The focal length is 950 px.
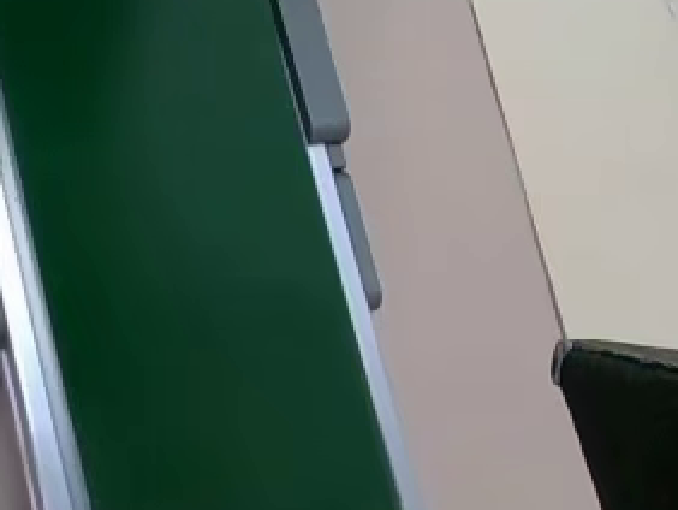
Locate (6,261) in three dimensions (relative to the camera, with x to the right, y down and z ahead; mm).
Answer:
(-77, 1, 212)

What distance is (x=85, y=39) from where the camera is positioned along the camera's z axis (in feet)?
0.780

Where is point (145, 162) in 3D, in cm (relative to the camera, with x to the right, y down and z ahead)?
(-4.9, -2.3, 23.7)

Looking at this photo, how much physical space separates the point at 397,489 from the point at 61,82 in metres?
0.133

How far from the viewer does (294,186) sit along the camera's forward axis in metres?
0.259

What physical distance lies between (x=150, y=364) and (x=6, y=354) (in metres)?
0.034

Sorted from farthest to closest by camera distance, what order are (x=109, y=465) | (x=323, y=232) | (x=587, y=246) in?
(x=587, y=246)
(x=323, y=232)
(x=109, y=465)

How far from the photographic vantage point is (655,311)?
15.93 inches

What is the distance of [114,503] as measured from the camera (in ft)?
0.677

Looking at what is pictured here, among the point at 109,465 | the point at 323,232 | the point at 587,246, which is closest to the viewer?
the point at 109,465

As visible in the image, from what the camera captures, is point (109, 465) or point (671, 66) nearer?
point (109, 465)

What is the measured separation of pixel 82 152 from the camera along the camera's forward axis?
22.9cm

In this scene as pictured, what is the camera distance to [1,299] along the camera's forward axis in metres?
0.209

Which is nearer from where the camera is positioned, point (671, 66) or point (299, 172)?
point (299, 172)

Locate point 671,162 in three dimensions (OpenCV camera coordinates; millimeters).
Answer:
(140, -39, 433)

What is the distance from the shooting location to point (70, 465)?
0.670ft

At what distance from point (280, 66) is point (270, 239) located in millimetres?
51

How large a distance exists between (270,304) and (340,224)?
3.4 cm

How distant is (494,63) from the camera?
0.399 meters

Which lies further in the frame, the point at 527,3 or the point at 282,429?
the point at 527,3

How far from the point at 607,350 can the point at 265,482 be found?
5.73 inches

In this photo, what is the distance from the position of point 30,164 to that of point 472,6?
0.772 feet

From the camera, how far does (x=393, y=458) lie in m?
0.249
